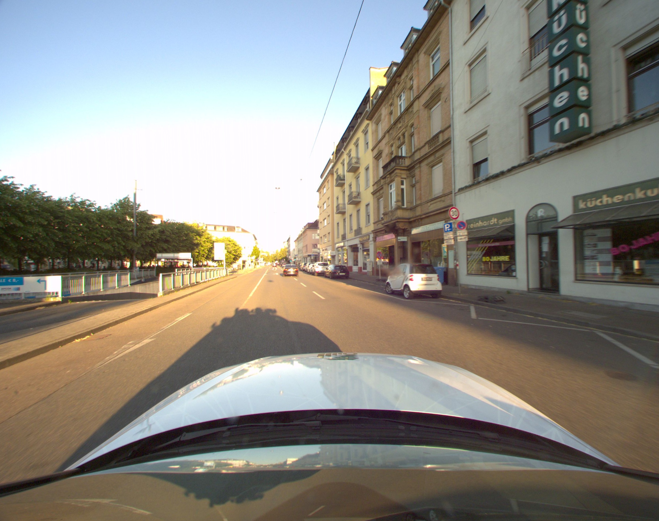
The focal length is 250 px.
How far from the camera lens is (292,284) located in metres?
18.0

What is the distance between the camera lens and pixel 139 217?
90.1 feet

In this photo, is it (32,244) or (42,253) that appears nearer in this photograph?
(32,244)

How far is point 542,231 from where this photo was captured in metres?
9.49

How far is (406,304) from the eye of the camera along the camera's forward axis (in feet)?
29.9

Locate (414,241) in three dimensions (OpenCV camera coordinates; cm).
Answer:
(572, -128, 1767)

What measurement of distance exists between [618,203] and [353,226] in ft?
81.7

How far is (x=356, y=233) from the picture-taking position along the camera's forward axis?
29.8m

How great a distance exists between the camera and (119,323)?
722cm

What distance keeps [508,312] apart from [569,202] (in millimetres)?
4558

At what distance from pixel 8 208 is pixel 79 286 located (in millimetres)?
10501

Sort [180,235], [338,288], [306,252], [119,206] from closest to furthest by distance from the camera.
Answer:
[338,288], [119,206], [180,235], [306,252]

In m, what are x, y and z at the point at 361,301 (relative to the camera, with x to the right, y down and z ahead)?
(1.09, 1.66, 9.90)

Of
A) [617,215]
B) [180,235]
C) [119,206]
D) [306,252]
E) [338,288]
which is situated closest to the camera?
[617,215]

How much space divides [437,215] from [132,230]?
103 feet

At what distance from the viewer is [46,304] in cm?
1016

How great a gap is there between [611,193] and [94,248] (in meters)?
34.1

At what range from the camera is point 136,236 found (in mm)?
27219

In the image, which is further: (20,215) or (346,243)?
(346,243)

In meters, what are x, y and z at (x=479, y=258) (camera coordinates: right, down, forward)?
(7.24, -0.04, 12.32)

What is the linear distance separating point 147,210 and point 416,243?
30307mm

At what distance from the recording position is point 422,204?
16643mm

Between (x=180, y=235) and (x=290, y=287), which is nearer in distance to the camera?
(x=290, y=287)
